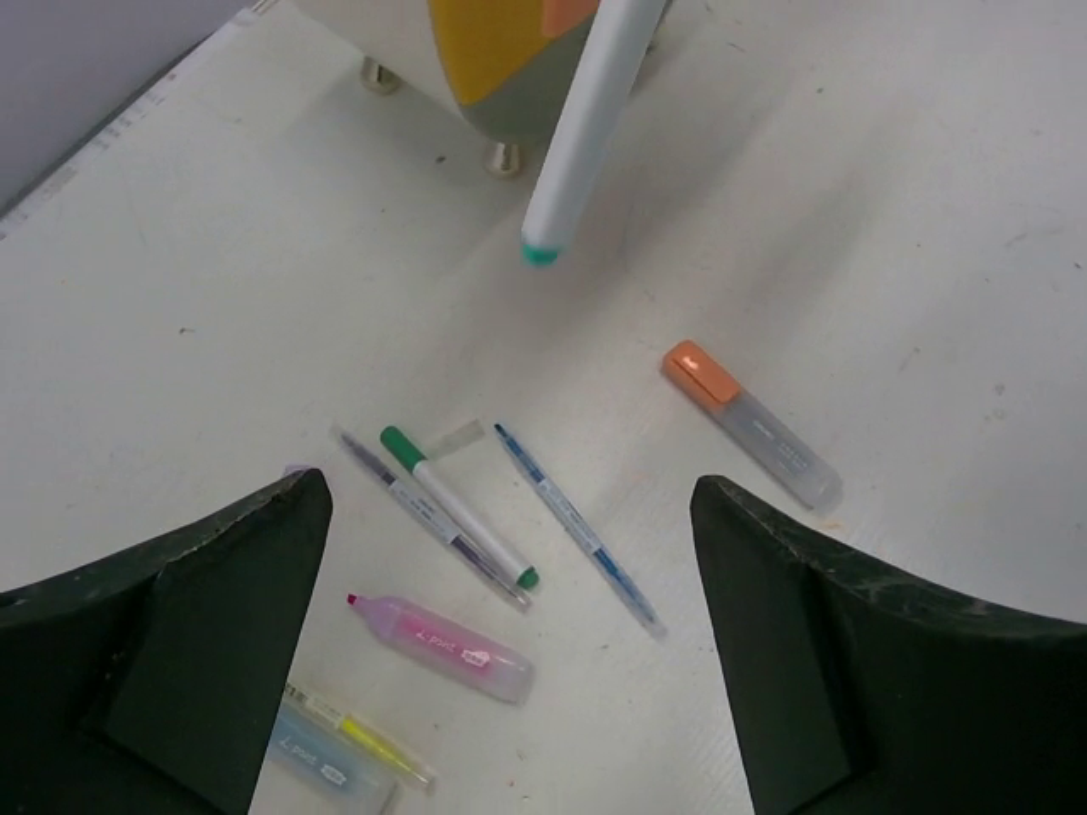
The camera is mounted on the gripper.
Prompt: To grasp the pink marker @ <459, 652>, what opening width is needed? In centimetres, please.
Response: Just about 2.5 centimetres.

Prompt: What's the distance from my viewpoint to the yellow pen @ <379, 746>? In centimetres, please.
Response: Roughly 33.2 centimetres from the viewpoint.

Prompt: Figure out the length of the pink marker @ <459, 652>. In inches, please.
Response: Best guess, 4.2 inches.

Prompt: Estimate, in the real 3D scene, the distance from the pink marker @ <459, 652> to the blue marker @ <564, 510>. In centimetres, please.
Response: Looks like 9.2 centimetres.

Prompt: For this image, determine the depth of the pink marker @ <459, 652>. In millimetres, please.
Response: 337 millimetres, roughly.

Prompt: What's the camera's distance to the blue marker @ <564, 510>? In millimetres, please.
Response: Around 363 millimetres.

